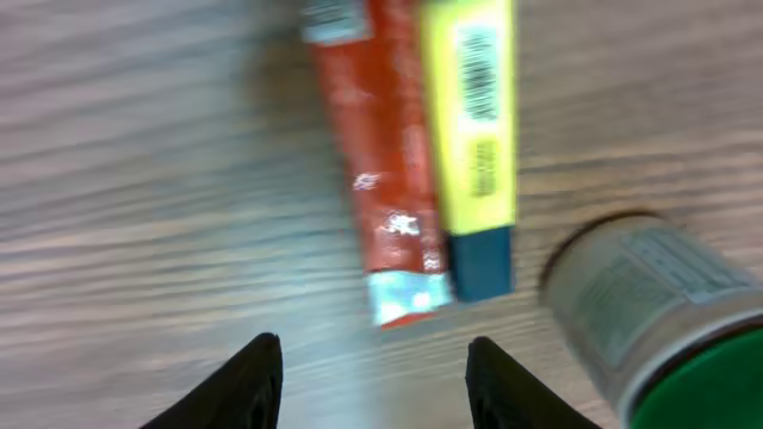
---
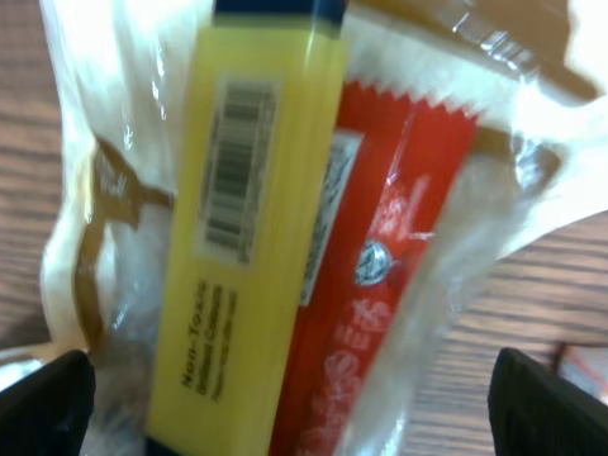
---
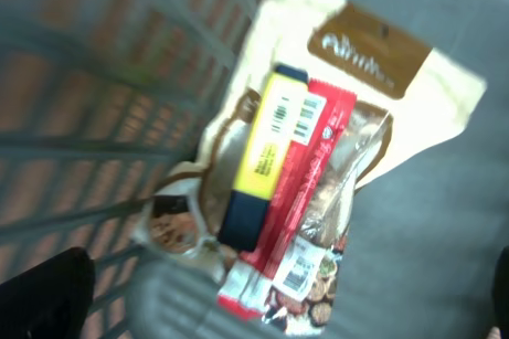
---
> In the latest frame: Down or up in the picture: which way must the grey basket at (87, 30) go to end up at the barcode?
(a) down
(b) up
(a) down
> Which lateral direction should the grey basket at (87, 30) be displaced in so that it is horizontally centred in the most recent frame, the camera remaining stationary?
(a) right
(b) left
(a) right
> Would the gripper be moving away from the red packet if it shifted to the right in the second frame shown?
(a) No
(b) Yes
(a) No
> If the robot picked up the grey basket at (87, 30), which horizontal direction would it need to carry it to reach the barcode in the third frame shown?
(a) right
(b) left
(a) right
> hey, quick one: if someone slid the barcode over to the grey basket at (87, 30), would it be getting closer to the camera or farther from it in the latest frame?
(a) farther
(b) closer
(b) closer
